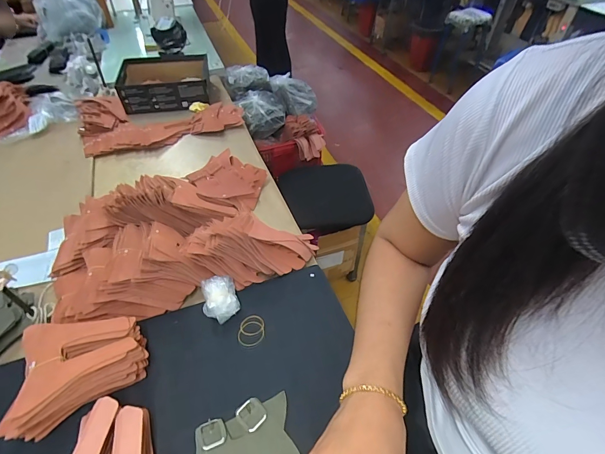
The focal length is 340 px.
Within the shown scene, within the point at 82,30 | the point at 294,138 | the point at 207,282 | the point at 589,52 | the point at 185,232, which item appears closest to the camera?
the point at 589,52

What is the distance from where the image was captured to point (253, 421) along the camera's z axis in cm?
54.0

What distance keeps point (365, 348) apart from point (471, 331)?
119mm

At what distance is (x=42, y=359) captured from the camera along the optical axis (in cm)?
54.4

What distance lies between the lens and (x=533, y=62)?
0.683 ft

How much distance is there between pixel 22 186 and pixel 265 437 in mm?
1024

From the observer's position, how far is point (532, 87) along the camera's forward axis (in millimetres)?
204

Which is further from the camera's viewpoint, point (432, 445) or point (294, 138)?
point (294, 138)

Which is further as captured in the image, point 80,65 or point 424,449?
point 80,65

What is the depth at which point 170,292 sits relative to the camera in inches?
27.99

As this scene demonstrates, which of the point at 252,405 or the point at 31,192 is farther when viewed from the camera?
the point at 31,192

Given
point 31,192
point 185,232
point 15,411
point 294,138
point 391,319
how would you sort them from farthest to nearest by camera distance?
point 294,138, point 31,192, point 185,232, point 15,411, point 391,319

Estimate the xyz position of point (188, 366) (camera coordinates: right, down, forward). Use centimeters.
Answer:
(-21.3, 26.0, 61.8)

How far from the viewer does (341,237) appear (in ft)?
4.39

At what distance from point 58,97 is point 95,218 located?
0.84 metres

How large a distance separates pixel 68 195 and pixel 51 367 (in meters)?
0.70

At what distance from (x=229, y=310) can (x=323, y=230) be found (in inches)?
26.32

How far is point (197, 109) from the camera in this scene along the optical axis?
1.30 meters

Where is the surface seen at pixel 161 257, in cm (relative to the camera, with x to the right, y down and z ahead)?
(-27.8, 6.1, 66.2)

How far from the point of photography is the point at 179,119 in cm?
127.5

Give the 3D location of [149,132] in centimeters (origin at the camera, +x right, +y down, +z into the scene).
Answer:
(-52.5, -31.9, 116.3)

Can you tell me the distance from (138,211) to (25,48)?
1871mm

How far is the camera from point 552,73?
198mm
